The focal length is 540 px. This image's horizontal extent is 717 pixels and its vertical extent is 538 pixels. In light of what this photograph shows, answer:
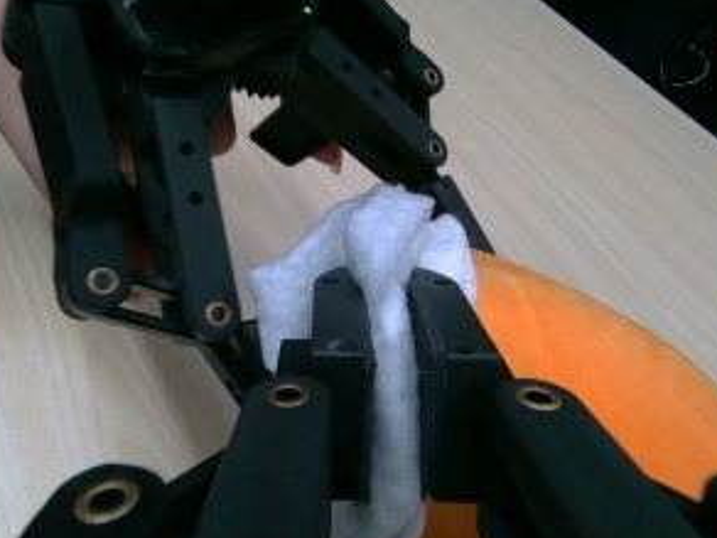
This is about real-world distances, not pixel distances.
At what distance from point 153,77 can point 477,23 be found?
1.527 ft

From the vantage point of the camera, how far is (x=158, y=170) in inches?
4.32

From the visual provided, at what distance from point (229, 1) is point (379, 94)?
0.044 metres

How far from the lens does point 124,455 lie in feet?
0.619

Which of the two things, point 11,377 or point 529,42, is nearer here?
point 11,377

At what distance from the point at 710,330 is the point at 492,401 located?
31.8cm

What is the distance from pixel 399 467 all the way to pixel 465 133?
331 millimetres

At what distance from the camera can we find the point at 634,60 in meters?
1.507

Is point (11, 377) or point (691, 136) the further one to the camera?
point (691, 136)

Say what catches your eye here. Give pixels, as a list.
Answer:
- folded white wipe (379,254)

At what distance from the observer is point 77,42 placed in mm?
96

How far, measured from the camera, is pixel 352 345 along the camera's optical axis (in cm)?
7.3

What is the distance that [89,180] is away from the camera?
94 millimetres

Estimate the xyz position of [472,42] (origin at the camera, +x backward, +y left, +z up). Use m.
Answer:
(-0.474, -0.099, 0.198)

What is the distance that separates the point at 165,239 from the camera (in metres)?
0.109

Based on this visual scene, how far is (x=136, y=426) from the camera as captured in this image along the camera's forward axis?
0.196m

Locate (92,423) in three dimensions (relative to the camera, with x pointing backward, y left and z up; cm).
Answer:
(-19.2, 9.9, -5.8)

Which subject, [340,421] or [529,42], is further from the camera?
[529,42]
